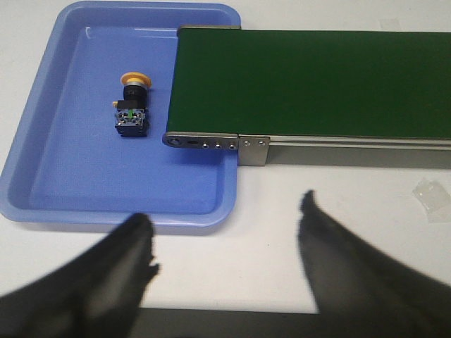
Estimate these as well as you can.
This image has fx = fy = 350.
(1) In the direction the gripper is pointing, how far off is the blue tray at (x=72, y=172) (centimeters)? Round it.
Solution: 29 cm
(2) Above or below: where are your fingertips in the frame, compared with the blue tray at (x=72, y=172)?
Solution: below
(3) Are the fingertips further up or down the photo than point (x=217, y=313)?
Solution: up
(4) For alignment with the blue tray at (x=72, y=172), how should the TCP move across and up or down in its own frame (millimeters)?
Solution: left by 178 mm, down by 93 mm
